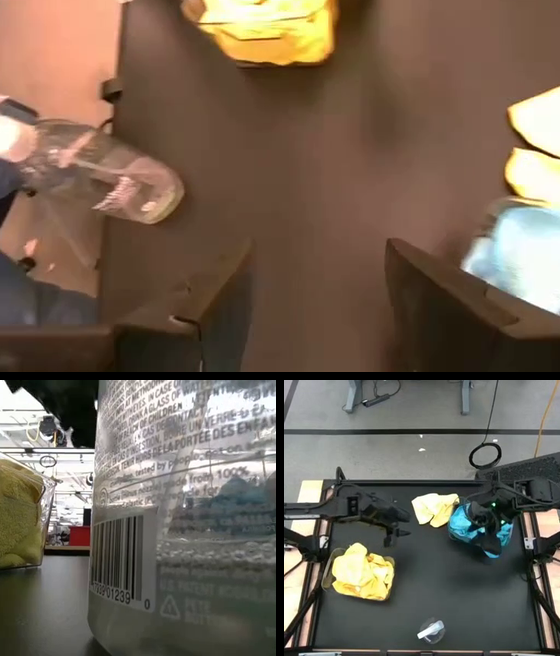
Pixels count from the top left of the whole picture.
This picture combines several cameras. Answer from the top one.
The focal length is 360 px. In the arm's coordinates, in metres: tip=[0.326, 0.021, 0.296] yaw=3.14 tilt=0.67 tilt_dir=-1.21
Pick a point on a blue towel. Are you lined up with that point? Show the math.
Blue towel: at (551, 265)
Going straight down, the gripper lands at: (376, 276)
Offset right in the picture ≈ 0.132 m
Offset up in the picture ≈ 0.003 m
Picture right, in the arm's axes = (cos(yaw), sin(yaw)) = (cos(3.14), sin(3.14)) = (-1.000, 0.002)
Picture up, in the arm's axes = (-sin(yaw), cos(yaw)) = (-0.002, -1.000)
Move = offset right · picture right + offset up · picture up = 0.132 · (-1.000, 0.002) + 0.003 · (-0.002, -1.000) = (-0.132, -0.003) m
Goal = tip + move = (0.326, 0.021) + (-0.132, -0.003) = (0.194, 0.018) m
Length of the move = √((-0.132)² + (-0.003)²) = 0.132 m
Lined up (within 0.02 m)? 0.132 ≥ 0.02, so no
